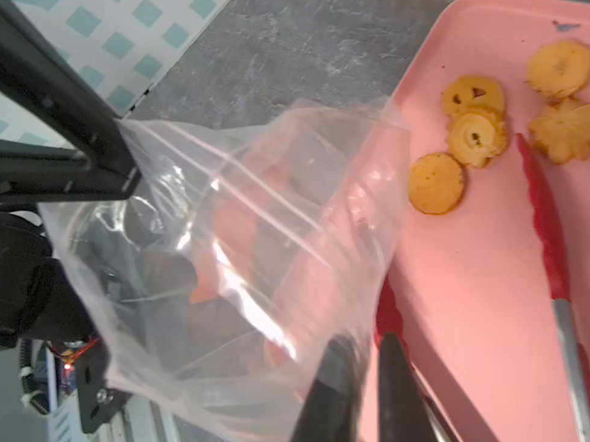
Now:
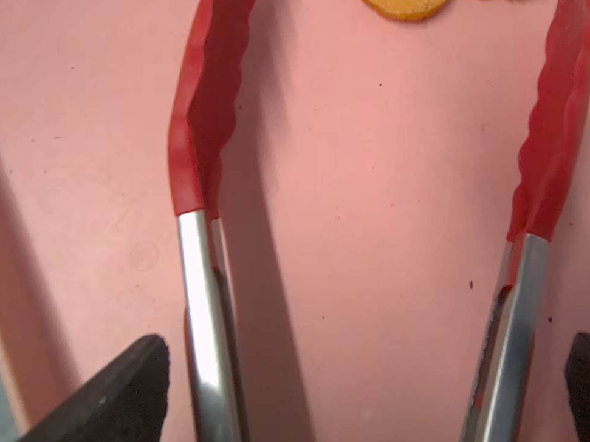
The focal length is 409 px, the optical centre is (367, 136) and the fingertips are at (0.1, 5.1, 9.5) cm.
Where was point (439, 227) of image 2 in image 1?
[525, 315]
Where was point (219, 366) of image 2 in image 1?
out of view
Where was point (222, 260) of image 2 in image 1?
[427, 391]
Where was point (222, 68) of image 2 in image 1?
[382, 297]
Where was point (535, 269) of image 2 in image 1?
[566, 318]
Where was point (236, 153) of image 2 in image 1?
[409, 332]
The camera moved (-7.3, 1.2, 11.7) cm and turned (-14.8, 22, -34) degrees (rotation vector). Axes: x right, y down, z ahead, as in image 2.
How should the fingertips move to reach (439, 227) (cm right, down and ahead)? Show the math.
Same point in image 1: (525, 315)
Lens distortion: small
Without the rotation = (525, 315) rotated by (14.8, -22, 34) degrees = (280, 208)
Shift in x = 280 - 439 = -159 px
Pixels from centre = 280 - 367 = -87 px
Depth = (focal length × move right - pixels from centre × move ahead) / shift = (409 × (-7.3) - (-87) × 11.7) / (-159) = (-2985.7 - (-1017.9)) / (-159) = -1967.8 / (-159) = 12.4 cm
Right of the camera ≈ 2.2 cm
Down from the camera ≈ 2.6 cm
From the fingertips = (right, down, depth) - fingertips = (2.2, 2.6, 12.4) - (0.1, 5.1, 9.5) = (2.1, -2.5, 2.9) cm
Between the fingers? no
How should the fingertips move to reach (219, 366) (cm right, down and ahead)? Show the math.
Same point in image 1: out of view, so can't triangulate
Estimated depth ≈ 9.5 cm
Right of the camera ≈ -3.4 cm
Down from the camera ≈ 5.0 cm
From the fingertips = (right, down, depth) - fingertips = (-3.4, 5.0, 9.5) - (0.1, 5.1, 9.5) = (-3.5, -0.1, 0.0) cm
Between the fingers? maybe
